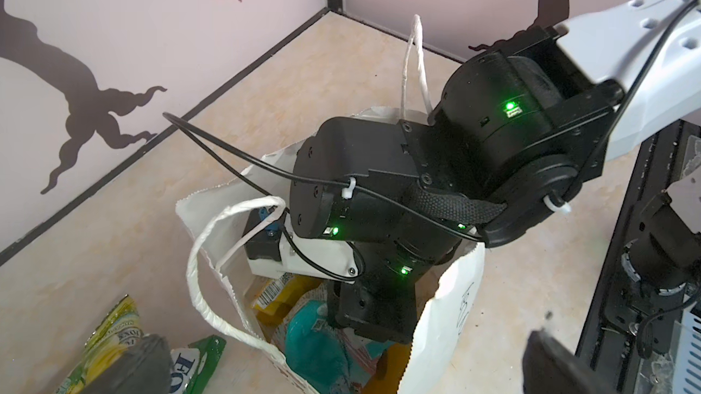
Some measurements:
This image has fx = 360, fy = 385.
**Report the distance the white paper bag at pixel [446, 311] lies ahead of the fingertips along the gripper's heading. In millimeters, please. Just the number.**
116

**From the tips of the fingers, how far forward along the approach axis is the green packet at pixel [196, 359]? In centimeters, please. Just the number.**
22

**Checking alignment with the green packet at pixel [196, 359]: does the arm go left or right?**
left

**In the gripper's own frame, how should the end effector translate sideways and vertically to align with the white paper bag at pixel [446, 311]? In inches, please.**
right by 3, then down by 5

